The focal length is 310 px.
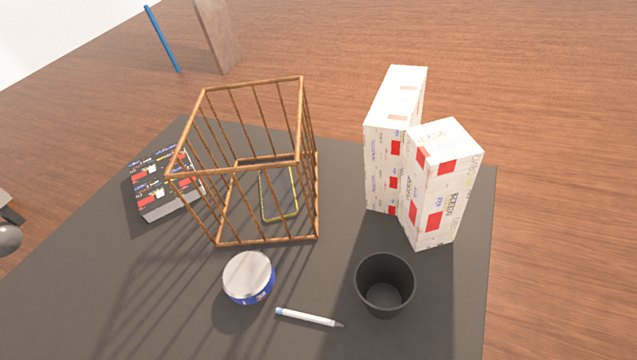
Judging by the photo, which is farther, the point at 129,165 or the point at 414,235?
the point at 129,165

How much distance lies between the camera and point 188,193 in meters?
0.67

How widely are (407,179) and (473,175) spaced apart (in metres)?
0.09

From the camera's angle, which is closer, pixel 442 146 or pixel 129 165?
pixel 442 146

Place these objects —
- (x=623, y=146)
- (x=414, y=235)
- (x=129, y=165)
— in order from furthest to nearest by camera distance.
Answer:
(x=623, y=146), (x=129, y=165), (x=414, y=235)

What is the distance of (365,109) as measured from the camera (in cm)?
229.5

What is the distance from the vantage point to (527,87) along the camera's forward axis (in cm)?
220.5

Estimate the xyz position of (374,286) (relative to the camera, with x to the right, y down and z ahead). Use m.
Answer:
(0.090, 0.172, 0.502)

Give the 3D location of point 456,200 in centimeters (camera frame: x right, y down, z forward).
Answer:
(19.8, 3.0, 44.9)

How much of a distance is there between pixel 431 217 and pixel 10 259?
7.865 feet

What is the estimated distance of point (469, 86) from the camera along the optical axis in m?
2.31

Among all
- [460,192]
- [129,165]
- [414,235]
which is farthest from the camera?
[129,165]

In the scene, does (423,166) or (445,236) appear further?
(445,236)

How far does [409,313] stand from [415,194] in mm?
182

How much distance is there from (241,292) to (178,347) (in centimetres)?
12.6

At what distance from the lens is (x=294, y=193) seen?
0.65 m

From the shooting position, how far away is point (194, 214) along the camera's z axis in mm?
520

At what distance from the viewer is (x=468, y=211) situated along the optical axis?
577 mm

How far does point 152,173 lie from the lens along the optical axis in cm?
72.5

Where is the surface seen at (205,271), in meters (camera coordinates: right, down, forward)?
(-0.206, 0.167, 0.567)

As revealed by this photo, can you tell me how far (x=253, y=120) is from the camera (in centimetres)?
239.5

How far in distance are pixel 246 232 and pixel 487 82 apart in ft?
7.71

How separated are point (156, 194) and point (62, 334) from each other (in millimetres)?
285
